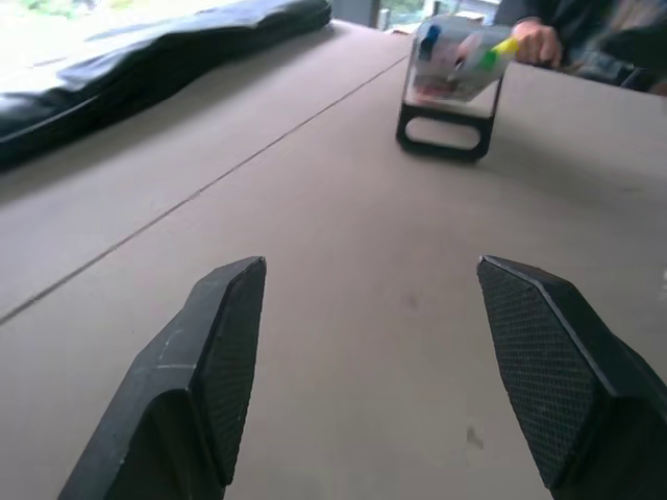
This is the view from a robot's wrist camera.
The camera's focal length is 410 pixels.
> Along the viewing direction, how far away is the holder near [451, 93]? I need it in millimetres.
approx. 347 millimetres
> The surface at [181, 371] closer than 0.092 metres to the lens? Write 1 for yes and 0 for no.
1
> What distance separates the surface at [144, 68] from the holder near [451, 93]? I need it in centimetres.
approx. 28.1 centimetres
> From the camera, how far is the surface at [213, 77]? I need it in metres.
approx. 0.461 metres
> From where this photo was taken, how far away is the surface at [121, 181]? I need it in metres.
approx. 0.287 metres
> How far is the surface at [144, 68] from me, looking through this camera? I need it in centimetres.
approx. 38.2 centimetres
